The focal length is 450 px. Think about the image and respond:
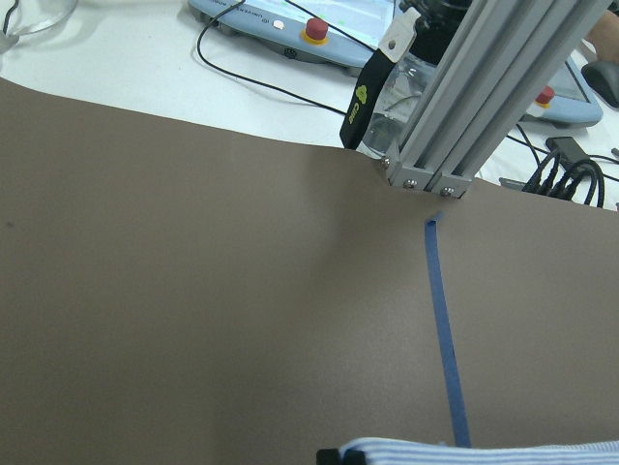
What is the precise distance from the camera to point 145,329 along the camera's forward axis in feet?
0.82

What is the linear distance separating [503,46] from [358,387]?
220mm

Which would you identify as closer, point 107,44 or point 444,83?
point 444,83

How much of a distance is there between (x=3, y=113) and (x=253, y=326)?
23.4 cm

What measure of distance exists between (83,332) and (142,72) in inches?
15.13

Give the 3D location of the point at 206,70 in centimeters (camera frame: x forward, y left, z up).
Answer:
(56.0, 12.9, 20.5)

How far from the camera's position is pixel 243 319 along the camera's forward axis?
269mm

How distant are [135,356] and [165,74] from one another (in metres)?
0.40

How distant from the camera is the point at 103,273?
26.4 cm

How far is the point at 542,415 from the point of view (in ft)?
0.92

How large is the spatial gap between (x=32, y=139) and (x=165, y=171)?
0.298 feet

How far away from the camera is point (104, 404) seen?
0.22 metres

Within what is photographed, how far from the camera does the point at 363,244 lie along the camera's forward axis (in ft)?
1.06

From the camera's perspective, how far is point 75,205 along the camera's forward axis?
28.6 centimetres

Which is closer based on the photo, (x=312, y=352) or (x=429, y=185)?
(x=312, y=352)

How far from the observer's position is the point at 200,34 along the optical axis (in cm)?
59.3

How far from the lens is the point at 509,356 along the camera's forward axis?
11.82 inches

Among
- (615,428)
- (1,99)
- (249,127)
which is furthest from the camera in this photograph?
(249,127)

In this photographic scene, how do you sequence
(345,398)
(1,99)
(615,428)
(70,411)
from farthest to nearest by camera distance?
(1,99) → (615,428) → (345,398) → (70,411)

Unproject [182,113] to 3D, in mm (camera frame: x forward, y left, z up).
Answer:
(507, 144, 137)

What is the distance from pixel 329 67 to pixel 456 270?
0.40 meters

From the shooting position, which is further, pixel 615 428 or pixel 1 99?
pixel 1 99

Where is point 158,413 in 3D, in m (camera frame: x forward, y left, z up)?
(0.228, 0.077, -0.090)
